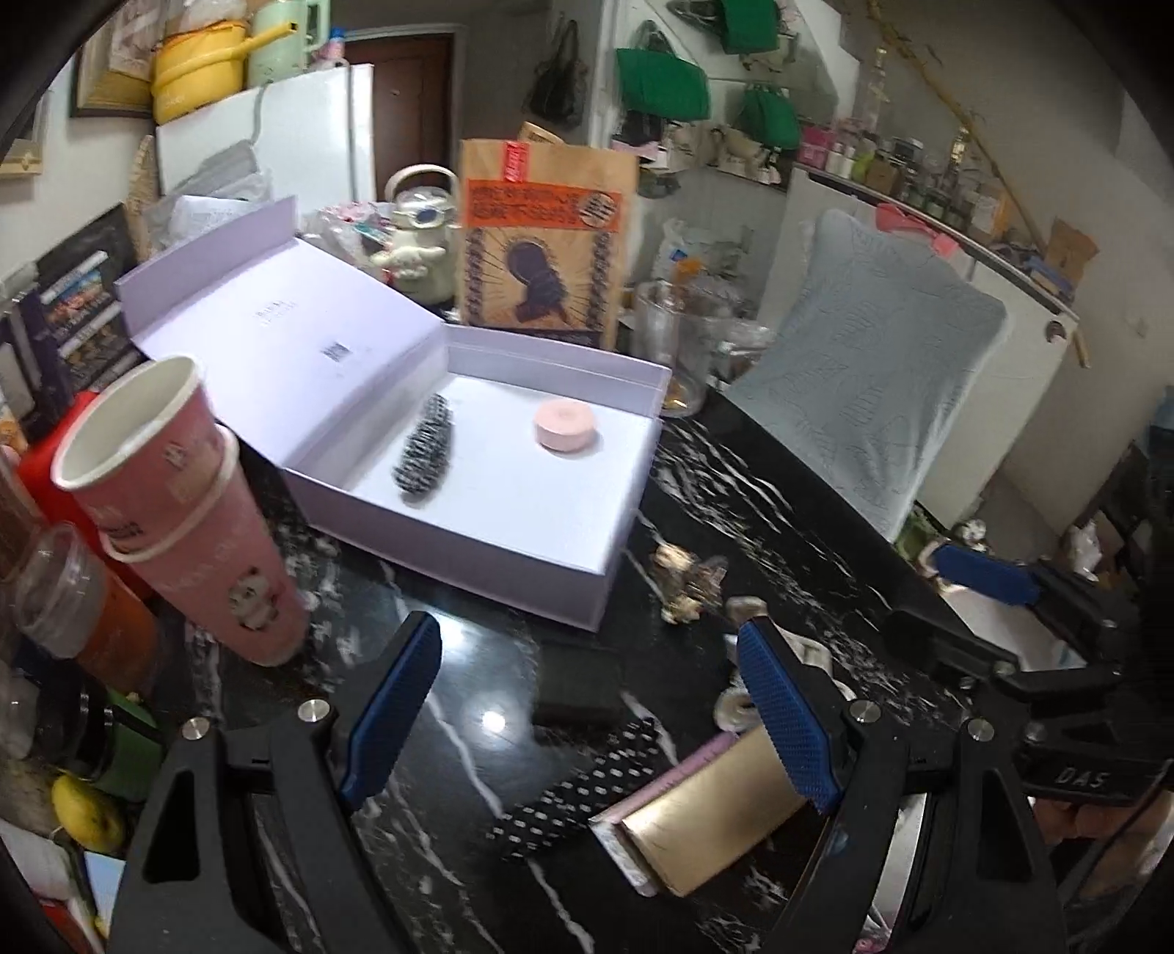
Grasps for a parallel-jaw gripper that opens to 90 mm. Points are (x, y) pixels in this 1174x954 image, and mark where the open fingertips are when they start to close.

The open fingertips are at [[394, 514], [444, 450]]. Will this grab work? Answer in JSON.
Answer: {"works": false, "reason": "finger_hits_object"}

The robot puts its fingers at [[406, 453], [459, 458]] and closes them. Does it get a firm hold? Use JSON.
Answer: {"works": true}

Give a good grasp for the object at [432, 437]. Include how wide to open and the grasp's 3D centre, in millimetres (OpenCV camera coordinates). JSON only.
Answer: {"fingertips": [[395, 456], [467, 467]], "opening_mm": 62, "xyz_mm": [-121, -27, 335]}

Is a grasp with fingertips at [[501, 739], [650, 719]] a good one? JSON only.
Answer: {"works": false, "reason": "blocked"}

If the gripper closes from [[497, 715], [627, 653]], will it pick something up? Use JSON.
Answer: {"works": true}

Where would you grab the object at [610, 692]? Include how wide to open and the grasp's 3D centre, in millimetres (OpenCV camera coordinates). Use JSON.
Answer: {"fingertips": [[516, 688], [636, 698]], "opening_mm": 65, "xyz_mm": [-5, 105, 224]}

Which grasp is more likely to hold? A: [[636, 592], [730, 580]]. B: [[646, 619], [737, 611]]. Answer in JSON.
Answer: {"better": "A", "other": "slips"}

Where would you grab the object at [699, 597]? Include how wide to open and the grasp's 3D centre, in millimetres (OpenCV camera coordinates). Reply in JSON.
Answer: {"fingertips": [[644, 544], [724, 636]], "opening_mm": 82, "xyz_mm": [62, 58, 277]}

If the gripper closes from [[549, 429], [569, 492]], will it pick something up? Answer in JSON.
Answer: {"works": false, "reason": "finger_hits_object"}

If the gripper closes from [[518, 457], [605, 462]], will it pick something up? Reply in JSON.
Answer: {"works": false, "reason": "slips"}

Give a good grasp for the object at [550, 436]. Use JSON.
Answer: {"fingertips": [[522, 432], [604, 437]]}

